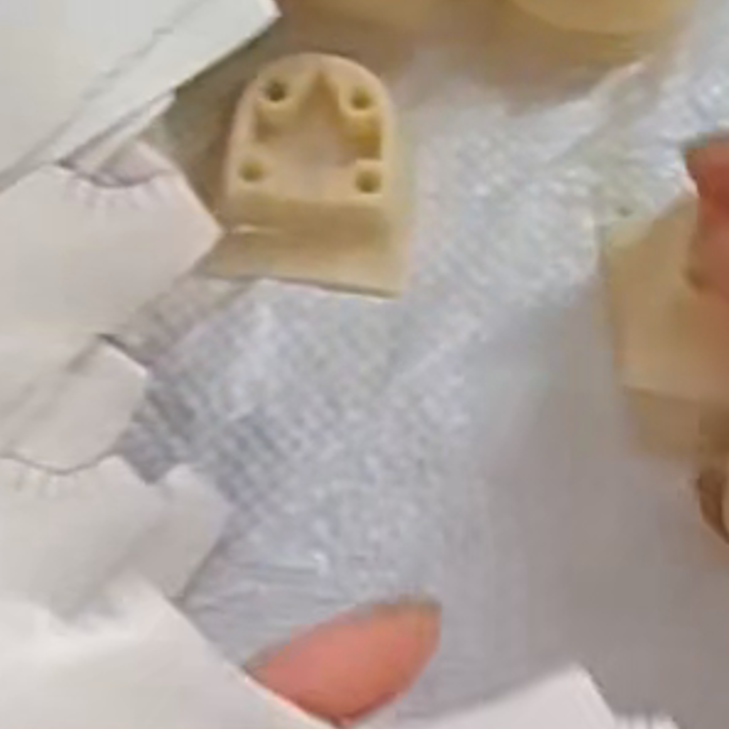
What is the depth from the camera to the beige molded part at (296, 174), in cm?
30.7
